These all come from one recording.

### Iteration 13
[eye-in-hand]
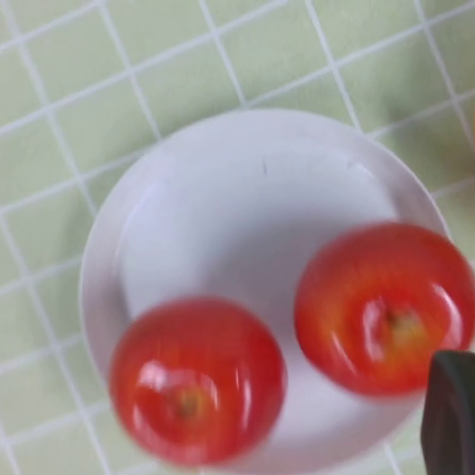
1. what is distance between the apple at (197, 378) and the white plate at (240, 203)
about 4.2 in
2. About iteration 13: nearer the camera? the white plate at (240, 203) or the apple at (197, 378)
the apple

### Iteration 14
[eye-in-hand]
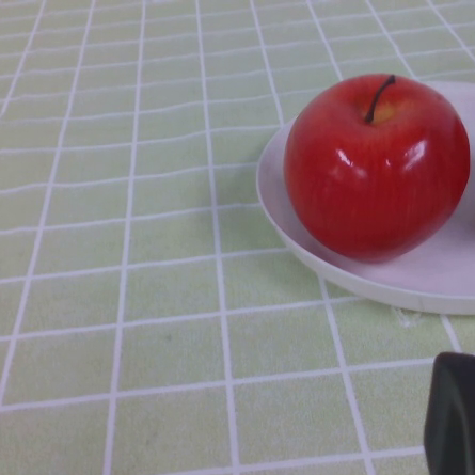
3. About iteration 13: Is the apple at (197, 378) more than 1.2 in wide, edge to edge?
yes
